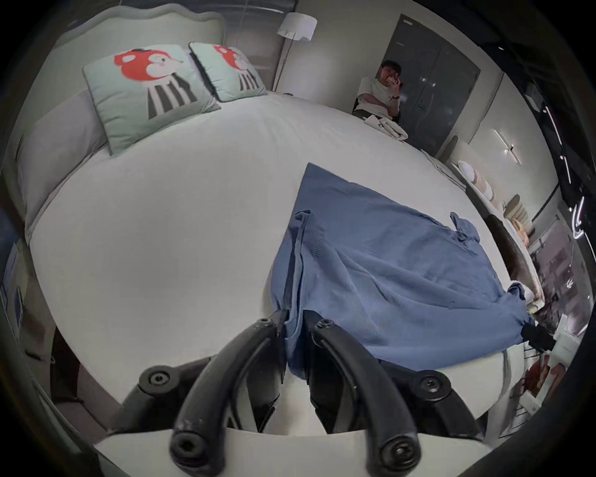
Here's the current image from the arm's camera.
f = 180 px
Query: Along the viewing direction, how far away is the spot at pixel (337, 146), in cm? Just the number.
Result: 45.2
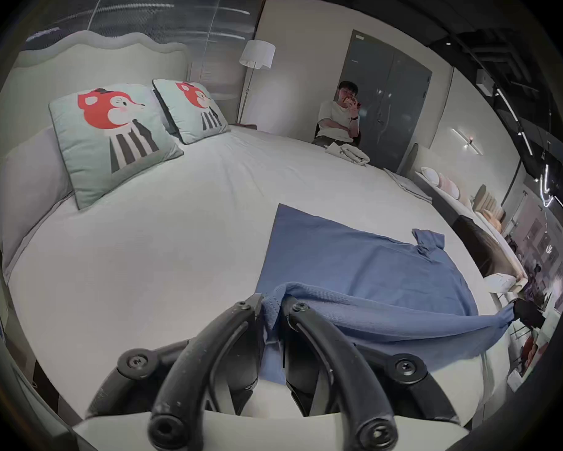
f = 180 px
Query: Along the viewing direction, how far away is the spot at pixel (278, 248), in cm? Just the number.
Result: 31.4
